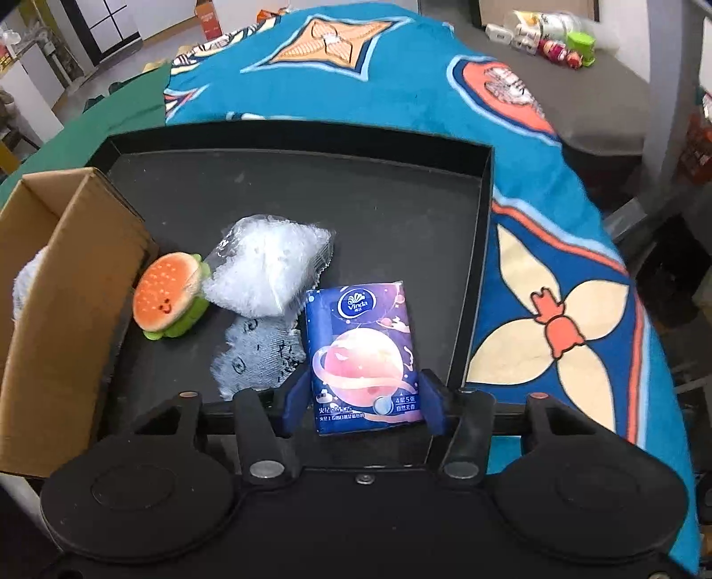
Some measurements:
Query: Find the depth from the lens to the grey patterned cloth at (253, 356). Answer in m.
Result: 0.170 metres.
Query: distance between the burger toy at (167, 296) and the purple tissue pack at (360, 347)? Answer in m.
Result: 0.129 metres.
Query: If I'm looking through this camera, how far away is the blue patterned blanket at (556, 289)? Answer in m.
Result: 0.188 metres.
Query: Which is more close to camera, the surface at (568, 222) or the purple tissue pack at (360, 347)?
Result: The purple tissue pack at (360, 347).
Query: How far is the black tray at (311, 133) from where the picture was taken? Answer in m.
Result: 0.230 metres.
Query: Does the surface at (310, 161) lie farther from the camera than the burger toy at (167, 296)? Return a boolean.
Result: True
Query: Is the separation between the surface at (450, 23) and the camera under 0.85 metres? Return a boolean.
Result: True
